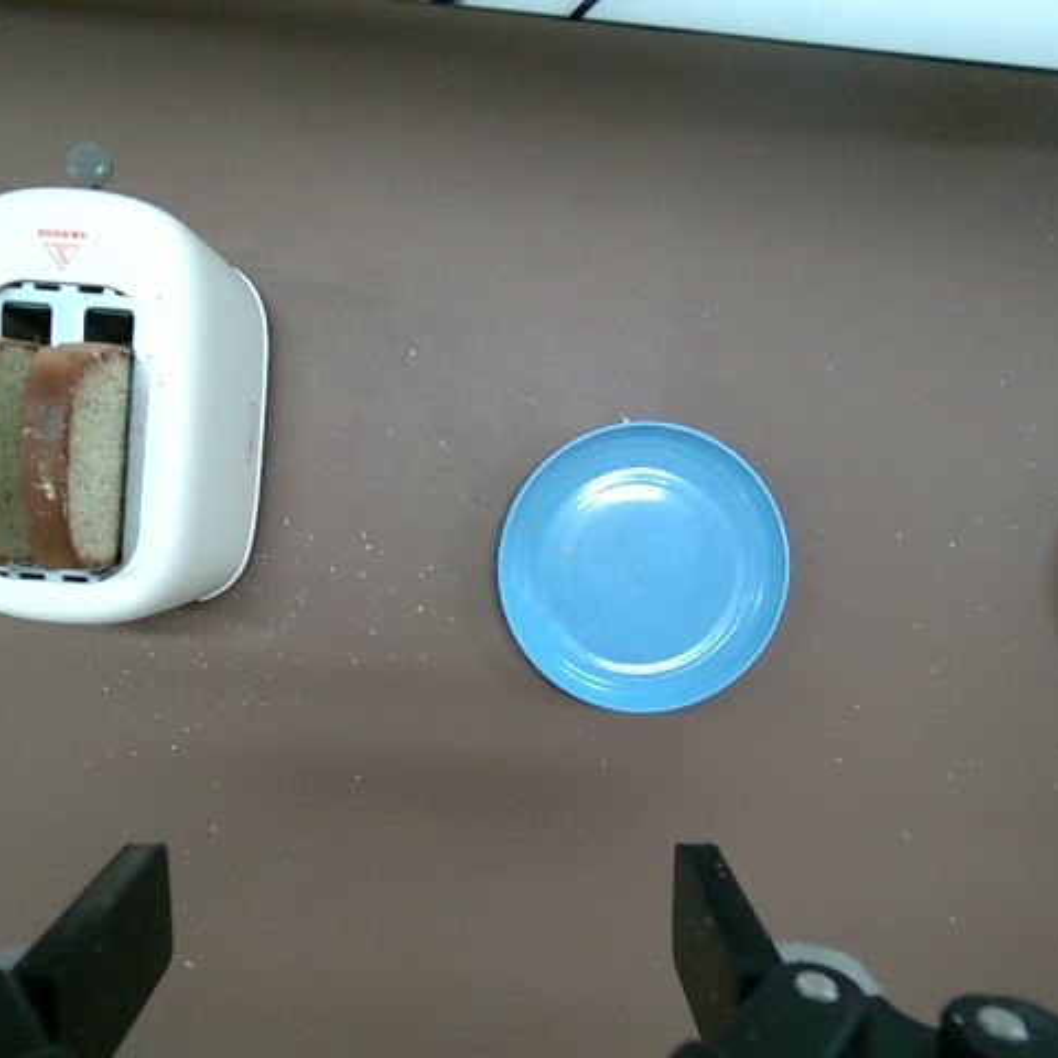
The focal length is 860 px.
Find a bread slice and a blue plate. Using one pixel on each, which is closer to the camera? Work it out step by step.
Bread slice: at (78, 391), depth ≈ 36.2 cm
Blue plate: at (644, 549), depth ≈ 59.5 cm
Comparison: 36.2 < 59.5
Closer to the camera: bread slice
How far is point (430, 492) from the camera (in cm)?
59.5
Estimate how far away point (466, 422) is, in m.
0.59
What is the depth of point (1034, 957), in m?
0.63
